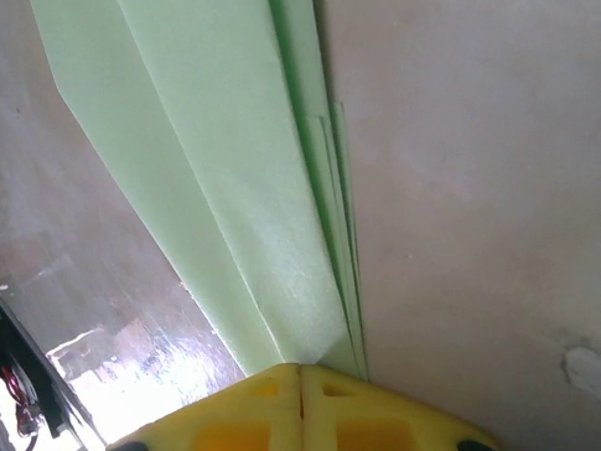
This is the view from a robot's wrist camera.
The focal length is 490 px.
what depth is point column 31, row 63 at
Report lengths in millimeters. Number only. 138
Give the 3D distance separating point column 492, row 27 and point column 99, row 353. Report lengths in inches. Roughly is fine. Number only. 8
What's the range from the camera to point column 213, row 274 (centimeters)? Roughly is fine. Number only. 11
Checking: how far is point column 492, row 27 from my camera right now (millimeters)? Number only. 46
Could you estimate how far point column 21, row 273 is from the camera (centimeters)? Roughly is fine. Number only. 26
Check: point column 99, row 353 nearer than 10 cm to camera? No.
